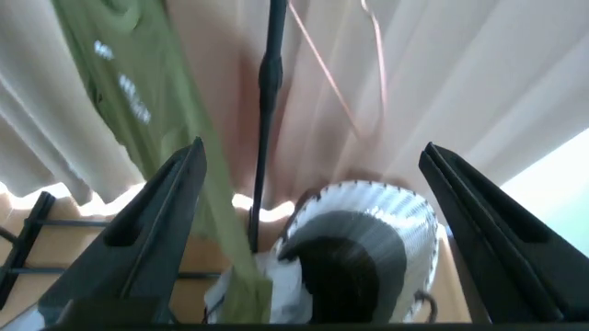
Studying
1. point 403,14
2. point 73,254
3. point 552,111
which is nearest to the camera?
point 403,14

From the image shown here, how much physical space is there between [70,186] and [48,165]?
12.0 cm

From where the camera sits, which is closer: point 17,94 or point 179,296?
point 17,94

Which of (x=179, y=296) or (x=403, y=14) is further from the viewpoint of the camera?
(x=179, y=296)

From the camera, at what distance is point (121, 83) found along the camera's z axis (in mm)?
427

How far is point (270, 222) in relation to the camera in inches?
41.21

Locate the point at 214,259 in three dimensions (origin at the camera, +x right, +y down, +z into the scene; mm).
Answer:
(-259, 301, 981)

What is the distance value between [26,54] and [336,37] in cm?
59.3

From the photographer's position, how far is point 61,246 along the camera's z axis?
3.041ft

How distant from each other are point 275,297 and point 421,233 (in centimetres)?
38.9

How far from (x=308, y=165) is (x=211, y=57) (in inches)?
16.56

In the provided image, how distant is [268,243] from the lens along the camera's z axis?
3.353ft

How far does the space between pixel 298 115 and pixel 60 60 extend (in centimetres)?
49.4

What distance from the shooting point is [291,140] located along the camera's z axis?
2.563ft

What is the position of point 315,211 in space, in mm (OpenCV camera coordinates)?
(52, 107, 745)

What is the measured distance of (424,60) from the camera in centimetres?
61.6

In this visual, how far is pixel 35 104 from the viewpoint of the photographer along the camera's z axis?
0.683 metres

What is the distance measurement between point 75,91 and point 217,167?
574 mm

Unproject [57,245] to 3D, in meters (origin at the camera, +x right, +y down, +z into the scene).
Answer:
(-0.740, 0.244, 0.927)

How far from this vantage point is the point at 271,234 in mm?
1030

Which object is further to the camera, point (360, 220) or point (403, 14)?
point (360, 220)

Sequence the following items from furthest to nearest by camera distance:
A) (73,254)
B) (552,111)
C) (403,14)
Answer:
1. (73,254)
2. (552,111)
3. (403,14)

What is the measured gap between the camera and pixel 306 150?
83.4cm
